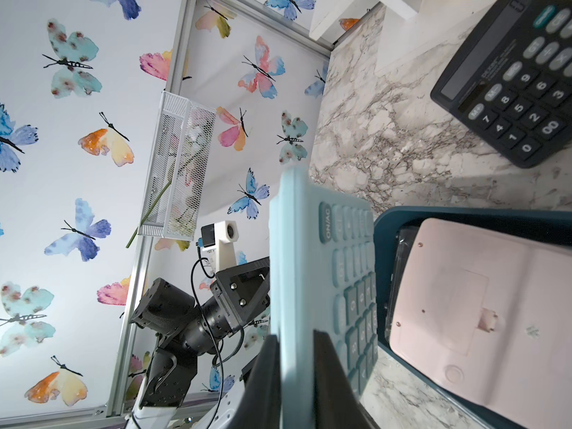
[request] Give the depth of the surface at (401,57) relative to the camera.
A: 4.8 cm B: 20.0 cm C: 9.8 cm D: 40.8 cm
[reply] D: 40.8 cm
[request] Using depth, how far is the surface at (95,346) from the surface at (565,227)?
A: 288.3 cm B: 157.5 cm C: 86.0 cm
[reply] C: 86.0 cm
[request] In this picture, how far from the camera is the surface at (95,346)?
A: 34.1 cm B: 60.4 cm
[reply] B: 60.4 cm
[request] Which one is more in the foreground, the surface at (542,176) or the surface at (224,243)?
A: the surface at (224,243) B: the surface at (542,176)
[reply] B: the surface at (542,176)
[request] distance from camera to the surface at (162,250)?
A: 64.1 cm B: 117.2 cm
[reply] A: 64.1 cm
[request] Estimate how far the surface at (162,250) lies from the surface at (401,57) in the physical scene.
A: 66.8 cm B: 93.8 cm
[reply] A: 66.8 cm
